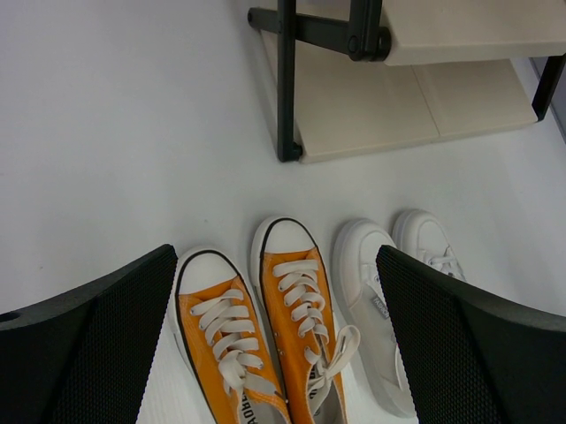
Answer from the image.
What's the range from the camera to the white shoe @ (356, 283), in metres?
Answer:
0.410 m
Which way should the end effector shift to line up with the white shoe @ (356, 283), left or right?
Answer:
right
